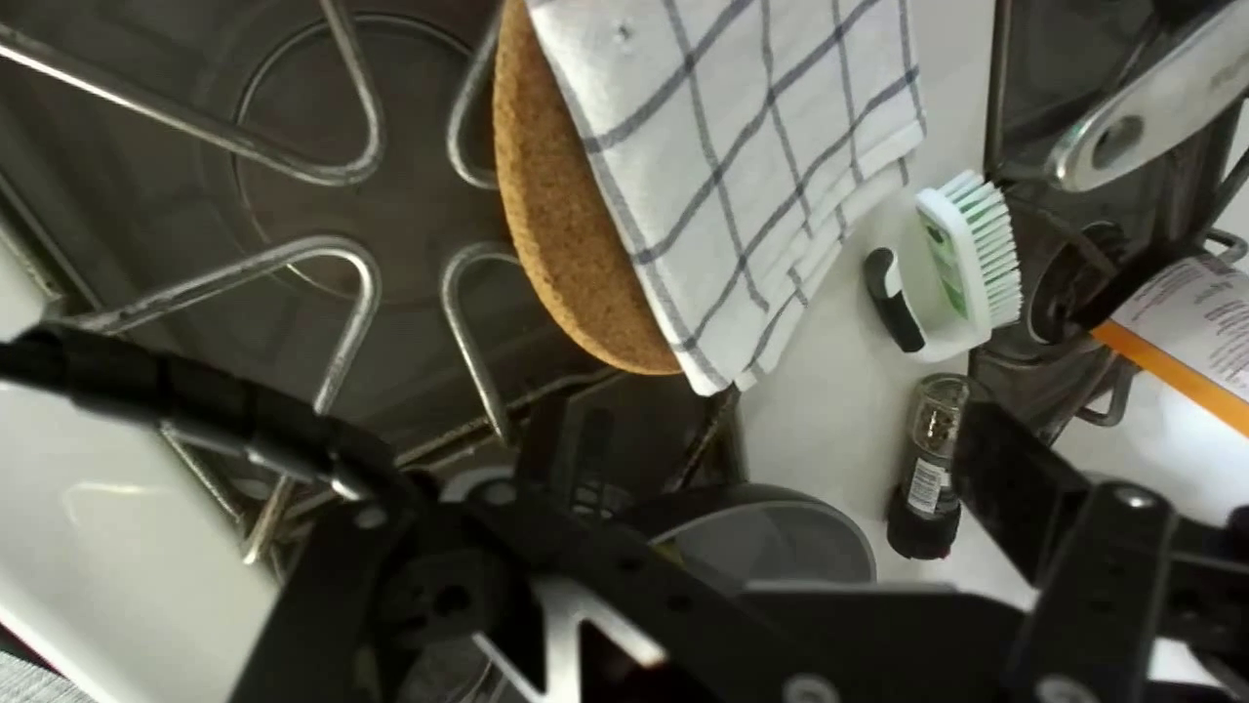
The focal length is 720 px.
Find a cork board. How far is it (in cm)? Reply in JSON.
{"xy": [576, 264], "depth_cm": 21.7}
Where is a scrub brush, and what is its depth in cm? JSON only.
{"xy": [961, 264], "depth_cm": 34.0}
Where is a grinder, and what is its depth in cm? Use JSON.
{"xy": [922, 488], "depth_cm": 45.2}
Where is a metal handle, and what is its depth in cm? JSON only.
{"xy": [1161, 117], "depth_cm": 36.1}
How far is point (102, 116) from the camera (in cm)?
20.7
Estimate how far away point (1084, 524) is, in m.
0.105
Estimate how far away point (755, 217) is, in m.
0.250
